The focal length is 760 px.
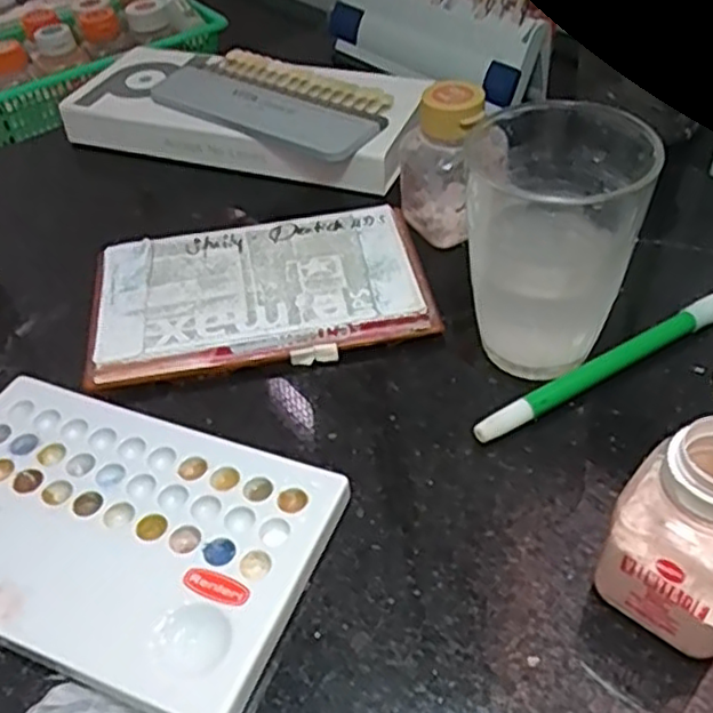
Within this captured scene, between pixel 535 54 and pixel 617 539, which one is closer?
pixel 617 539

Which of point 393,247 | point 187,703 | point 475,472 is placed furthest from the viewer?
point 393,247

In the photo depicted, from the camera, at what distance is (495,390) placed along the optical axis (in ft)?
1.013

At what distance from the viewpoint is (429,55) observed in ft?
1.622

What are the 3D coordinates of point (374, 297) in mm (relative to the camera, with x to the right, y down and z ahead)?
(8, -26, 333)

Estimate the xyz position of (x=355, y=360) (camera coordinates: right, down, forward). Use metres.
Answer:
(0.000, 0.002, 0.327)

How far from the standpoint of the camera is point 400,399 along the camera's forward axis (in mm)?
309

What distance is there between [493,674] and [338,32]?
17.72 inches

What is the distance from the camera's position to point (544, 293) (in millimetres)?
271

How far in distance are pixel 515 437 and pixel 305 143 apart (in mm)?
204

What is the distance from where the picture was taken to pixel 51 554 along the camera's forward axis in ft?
0.842

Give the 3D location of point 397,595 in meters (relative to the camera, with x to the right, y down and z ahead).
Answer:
(0.013, 0.078, 0.248)

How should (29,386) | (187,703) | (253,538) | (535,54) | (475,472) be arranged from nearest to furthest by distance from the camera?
(187,703) → (253,538) → (475,472) → (29,386) → (535,54)

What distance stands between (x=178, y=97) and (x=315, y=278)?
0.182 meters

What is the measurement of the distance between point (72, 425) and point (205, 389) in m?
0.055

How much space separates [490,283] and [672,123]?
24.8 centimetres

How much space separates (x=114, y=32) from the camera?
0.626 m

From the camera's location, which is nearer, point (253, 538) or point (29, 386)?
point (253, 538)

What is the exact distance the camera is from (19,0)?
0.702m

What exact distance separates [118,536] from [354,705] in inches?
3.87

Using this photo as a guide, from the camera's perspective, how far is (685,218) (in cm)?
51.1

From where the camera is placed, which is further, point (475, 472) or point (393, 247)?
point (393, 247)

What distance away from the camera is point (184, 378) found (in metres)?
0.322
